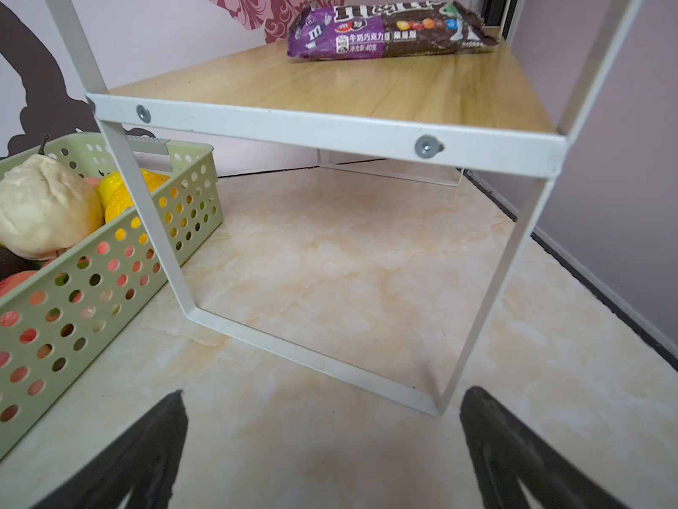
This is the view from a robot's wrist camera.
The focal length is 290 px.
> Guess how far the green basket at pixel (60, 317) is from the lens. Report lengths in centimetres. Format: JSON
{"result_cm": 17.5}
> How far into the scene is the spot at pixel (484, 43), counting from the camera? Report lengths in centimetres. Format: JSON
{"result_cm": 17.5}
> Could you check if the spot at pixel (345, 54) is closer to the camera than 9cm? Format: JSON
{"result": false}
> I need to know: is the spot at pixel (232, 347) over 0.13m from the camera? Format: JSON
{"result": true}
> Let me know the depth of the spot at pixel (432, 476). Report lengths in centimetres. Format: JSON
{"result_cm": 16.4}
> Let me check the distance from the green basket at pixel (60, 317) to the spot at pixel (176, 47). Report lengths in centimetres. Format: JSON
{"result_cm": 34.9}
